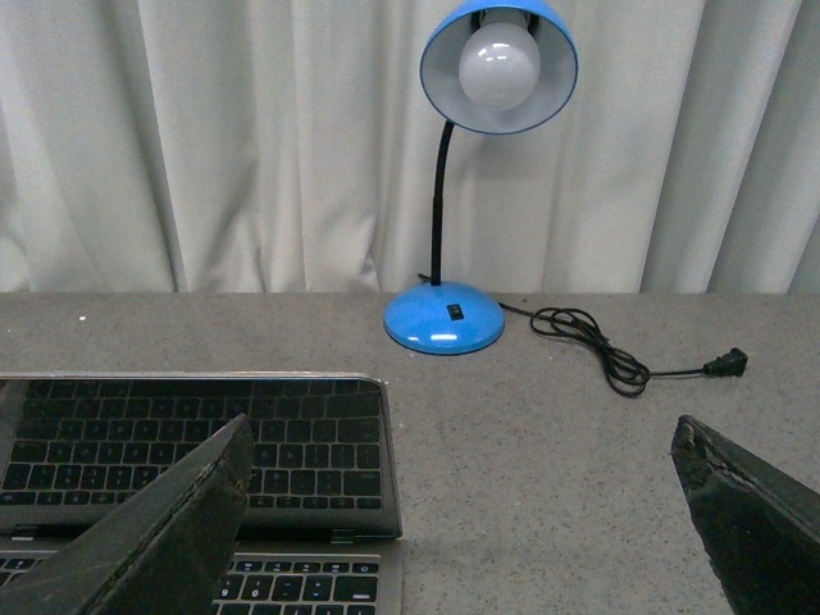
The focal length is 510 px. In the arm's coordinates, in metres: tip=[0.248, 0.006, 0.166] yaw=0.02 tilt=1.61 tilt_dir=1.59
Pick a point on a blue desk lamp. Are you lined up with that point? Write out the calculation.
Blue desk lamp: pixel (487, 77)
Where the gripper would land, going straight down: below the image
Offset right in the image ≈ 0.048 m
Offset up in the image ≈ 0.329 m
Image right, in the arm's axes = (cos(yaw), sin(yaw)) = (cos(0.02), sin(0.02)) = (1.000, 0.020)
Image up, in the arm's axes = (-sin(yaw), cos(yaw)) = (-0.020, 1.000)
Move = offset right × image right + offset up × image up = 0.048 × (1.000, 0.020) + 0.329 × (-0.020, 1.000) = (0.041, 0.330) m
Target = tip + move = (0.248, 0.006) + (0.041, 0.330) = (0.289, 0.336) m
Length of the move = √(0.041² + 0.330²) = 0.333 m
Lined up (within 0.02 m)? 0.333 ≥ 0.02, so no
